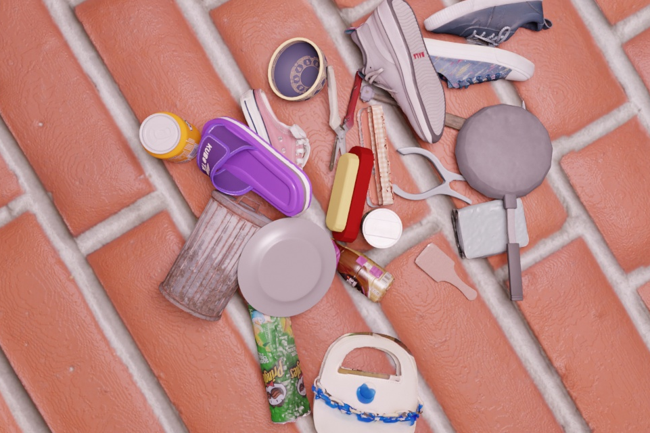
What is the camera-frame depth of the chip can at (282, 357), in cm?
111.4
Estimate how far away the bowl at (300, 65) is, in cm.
112.3
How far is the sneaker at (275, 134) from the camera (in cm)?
109.6
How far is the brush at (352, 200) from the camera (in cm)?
110.9
